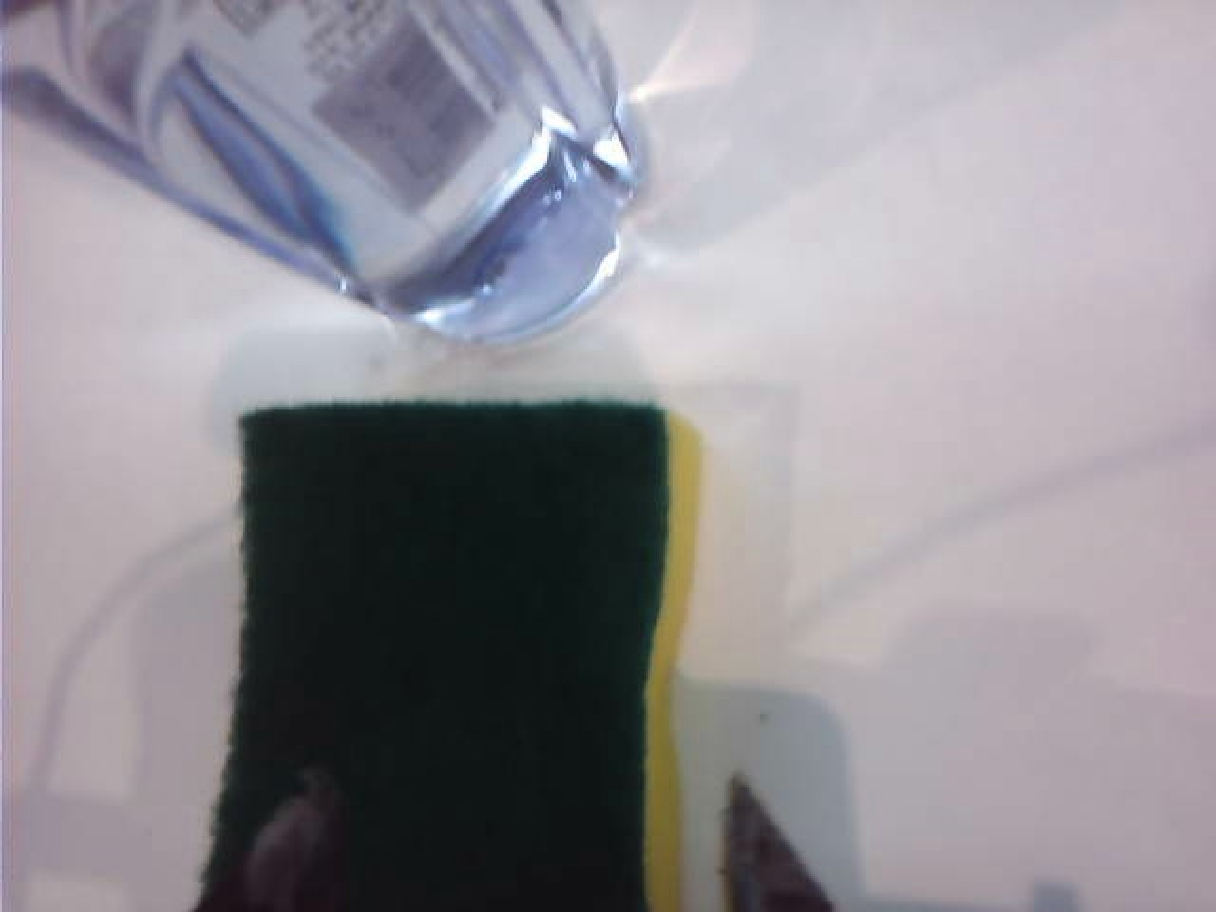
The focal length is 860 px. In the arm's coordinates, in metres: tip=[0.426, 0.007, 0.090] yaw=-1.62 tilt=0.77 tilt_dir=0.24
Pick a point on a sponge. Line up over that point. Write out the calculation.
Sponge: at (458, 648)
Where the gripper would land: (641, 734)
Gap right in the image ≈ -0.029 m
Gap up in the image ≈ 0.013 m
Image right, in the arm's axes = (cos(yaw), sin(yaw)) = (cos(-1.62), sin(-1.62)) = (-0.049, -0.999)
Image up, in the arm's axes = (-sin(yaw), cos(yaw)) = (0.999, -0.049)
Move = gap right × image right + gap up × image up = -0.029 × (-0.049, -0.999) + 0.013 × (0.999, -0.049) = (0.014, 0.028) m
New position = tip + move = (0.426, 0.007) + (0.014, 0.028) = (0.440, 0.035) m
Distance to move = √(0.014² + 0.028²) = 0.031 m
Lined up already (within 0.02 m)? 0.031 ≥ 0.02, so no
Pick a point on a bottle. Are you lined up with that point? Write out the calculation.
Bottle: at (439, 171)
Where the gripper would land: (641, 734)
Gap right in the image ≈ -0.016 m
Gap up in the image ≈ 0.074 m
Image right, in the arm's axes = (cos(yaw), sin(yaw)) = (cos(-1.62), sin(-1.62)) = (-0.049, -0.999)
Image up, in the arm's axes = (-sin(yaw), cos(yaw)) = (0.999, -0.049)
Move = gap right × image right + gap up × image up = -0.016 × (-0.049, -0.999) + 0.074 × (0.999, -0.049) = (0.075, 0.012) m
New position = tip + move = (0.426, 0.007) + (0.075, 0.012) = (0.501, 0.019) m
Distance to move = √(0.075² + 0.012²) = 0.076 m
Lined up (within 0.02 m)? 0.076 ≥ 0.02, so no
